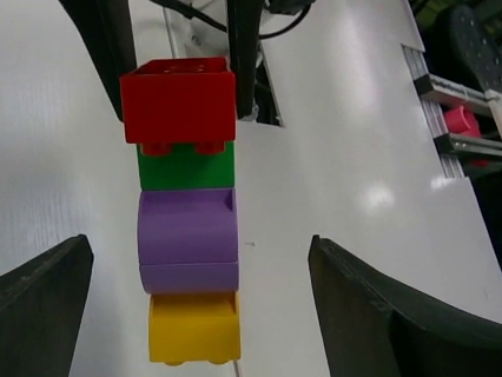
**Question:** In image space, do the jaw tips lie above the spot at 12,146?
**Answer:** no

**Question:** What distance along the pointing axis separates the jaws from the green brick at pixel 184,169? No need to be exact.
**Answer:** 2 centimeters

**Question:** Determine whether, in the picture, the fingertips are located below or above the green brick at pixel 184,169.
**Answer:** below

